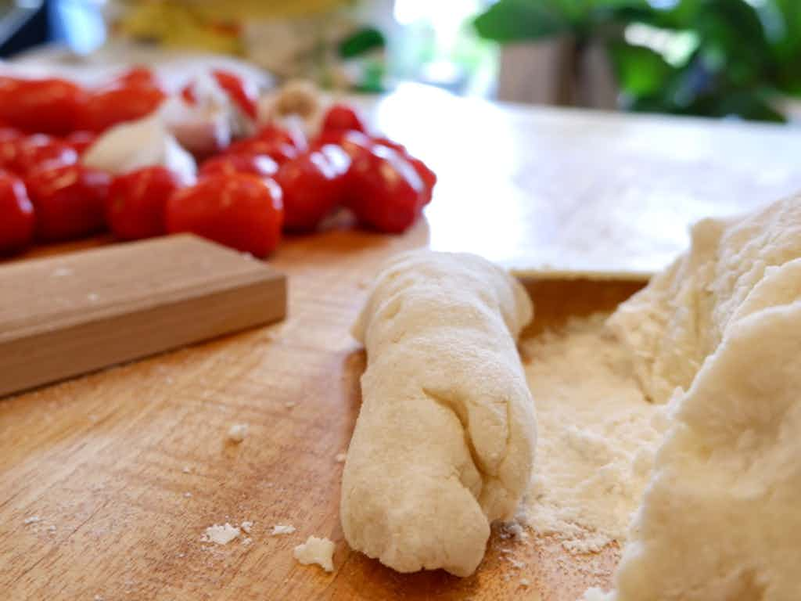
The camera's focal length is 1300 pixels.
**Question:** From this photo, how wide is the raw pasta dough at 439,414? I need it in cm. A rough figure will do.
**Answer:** ~4 cm

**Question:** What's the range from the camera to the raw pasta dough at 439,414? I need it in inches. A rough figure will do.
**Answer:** ~13 in

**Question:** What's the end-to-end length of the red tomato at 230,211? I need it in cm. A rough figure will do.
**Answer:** ~4 cm

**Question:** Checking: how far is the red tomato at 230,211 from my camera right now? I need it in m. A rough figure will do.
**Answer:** ~0.49 m

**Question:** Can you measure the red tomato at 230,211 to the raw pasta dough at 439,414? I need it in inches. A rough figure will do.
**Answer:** ~7 in

